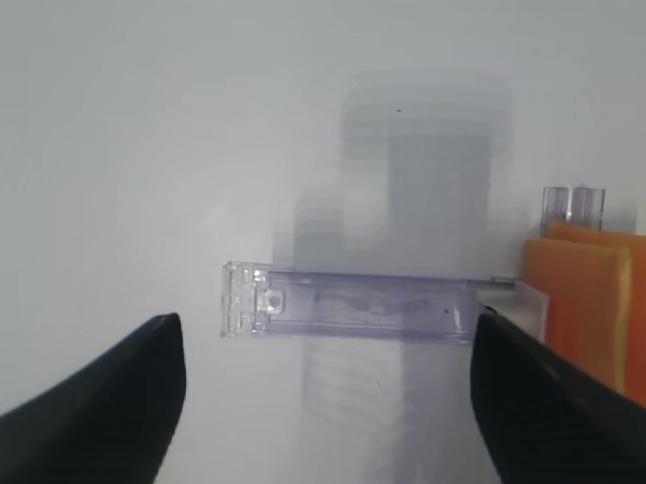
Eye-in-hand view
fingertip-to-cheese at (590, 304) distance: 5 inches
